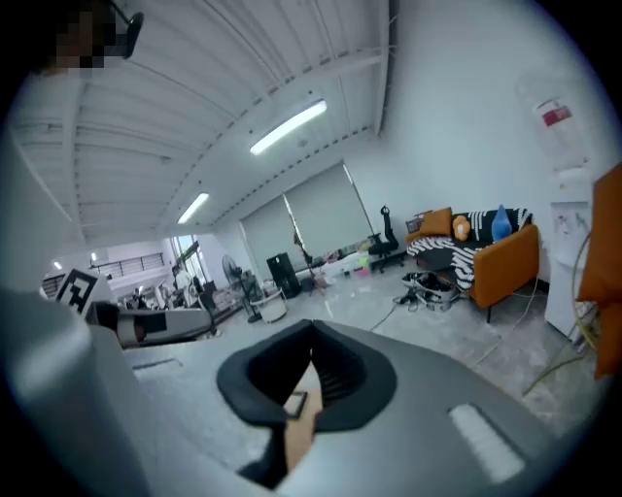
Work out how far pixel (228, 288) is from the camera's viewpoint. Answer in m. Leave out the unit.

3.981

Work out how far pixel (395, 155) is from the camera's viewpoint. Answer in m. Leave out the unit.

2.499

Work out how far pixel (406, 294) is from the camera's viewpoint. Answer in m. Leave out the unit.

1.429

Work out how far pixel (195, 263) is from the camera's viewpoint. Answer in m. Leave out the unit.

4.333

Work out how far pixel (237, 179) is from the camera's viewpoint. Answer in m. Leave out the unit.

2.839

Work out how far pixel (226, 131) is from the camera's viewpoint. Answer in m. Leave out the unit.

1.561

